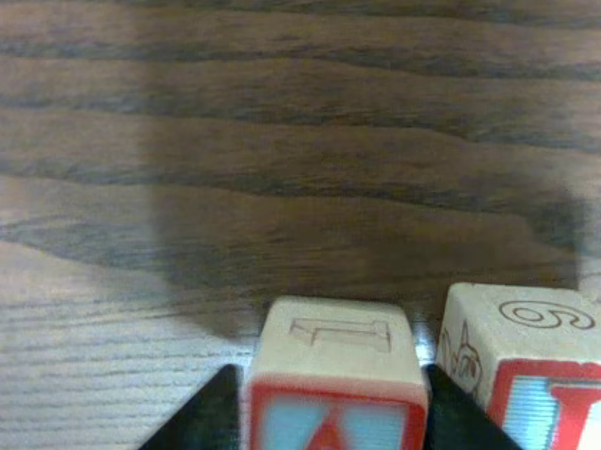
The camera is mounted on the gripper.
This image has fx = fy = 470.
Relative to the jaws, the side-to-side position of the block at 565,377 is 1.6in to the right.
